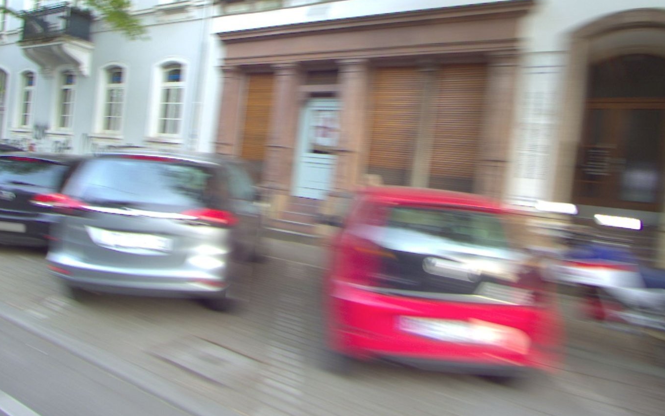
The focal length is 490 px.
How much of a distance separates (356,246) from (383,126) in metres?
6.85

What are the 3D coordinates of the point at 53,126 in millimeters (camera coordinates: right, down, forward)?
(-9709, -2735, 16420)

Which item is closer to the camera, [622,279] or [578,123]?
[622,279]

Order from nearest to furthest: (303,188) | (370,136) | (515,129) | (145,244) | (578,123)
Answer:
(145,244), (515,129), (578,123), (370,136), (303,188)

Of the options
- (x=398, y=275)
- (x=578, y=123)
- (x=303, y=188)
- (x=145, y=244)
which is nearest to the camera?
(x=398, y=275)

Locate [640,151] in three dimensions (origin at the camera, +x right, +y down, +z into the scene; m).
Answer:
(5.56, -0.98, 9.01)

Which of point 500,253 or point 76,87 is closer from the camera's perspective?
point 500,253

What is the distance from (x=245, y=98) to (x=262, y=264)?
5753 millimetres

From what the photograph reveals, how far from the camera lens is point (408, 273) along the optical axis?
3.53 meters

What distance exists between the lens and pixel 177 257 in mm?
4446

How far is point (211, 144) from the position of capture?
40.9 feet

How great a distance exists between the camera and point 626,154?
29.9ft

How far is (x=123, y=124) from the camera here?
1440 centimetres

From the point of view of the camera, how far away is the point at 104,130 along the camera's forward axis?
49.7 feet

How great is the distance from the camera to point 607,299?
499 cm

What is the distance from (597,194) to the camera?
9.28 metres

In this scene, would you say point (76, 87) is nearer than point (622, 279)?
No

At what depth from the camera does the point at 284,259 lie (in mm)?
8591

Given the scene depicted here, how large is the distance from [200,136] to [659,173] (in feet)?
33.2

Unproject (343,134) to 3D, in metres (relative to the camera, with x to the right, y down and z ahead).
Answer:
(0.22, -1.50, 10.25)

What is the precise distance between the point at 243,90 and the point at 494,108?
20.9ft

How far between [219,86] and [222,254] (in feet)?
28.4

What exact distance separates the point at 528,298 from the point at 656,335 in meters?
1.97
